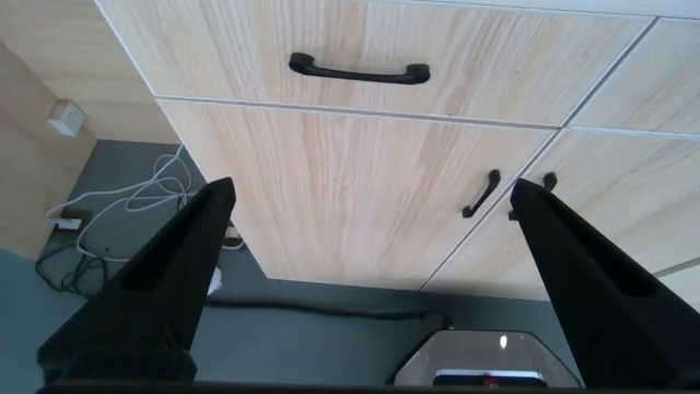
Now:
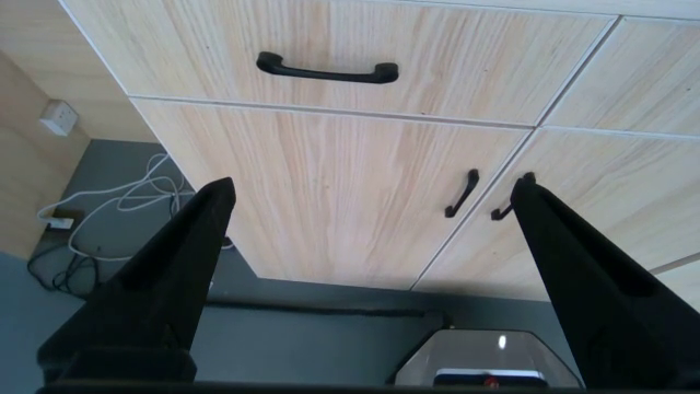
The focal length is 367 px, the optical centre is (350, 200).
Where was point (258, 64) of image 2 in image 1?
[290, 64]
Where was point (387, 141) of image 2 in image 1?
[411, 142]
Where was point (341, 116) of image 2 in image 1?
[367, 117]
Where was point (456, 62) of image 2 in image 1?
[488, 63]
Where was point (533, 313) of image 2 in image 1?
[541, 313]
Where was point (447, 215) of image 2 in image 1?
[465, 215]
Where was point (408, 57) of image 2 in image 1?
[440, 58]
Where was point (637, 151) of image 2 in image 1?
[660, 152]
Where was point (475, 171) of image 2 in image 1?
[496, 171]
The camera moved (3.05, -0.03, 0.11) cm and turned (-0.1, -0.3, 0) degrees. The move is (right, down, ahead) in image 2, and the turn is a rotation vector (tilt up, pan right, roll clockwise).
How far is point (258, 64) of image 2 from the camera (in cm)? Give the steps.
Same point in image 1: (290, 64)
Lens distortion: small
Corrected for the turn = (290, 64) rotated by (0.1, 0.3, 0) degrees = (292, 63)
Disparity in x = 292 - 258 = 34 px
Pixels from centre = 292 - 350 = -58 px
Depth = (focal length · move right - pixels from centre · move ahead) / disparity = (367 · 3.05 - (-58) · 0.11) / 34 = (1119.35 - (-6.38)) / 34 = 1125.73 / 34 = 33.1 cm
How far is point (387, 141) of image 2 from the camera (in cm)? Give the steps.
Same point in image 1: (411, 142)
Lens distortion: small
Corrected for the turn = (411, 142) rotated by (0.1, 0.3, 0) degrees = (413, 141)
Disparity in x = 413 - 387 = 26 px
Pixels from centre = 413 - 350 = 63 px
Depth = (focal length · move right - pixels from centre · move ahead) / disparity = (367 · 3.05 - 63 · 0.11) / 26 = (1119.35 - 6.93) / 26 = 1112.42 / 26 = 42.8 cm
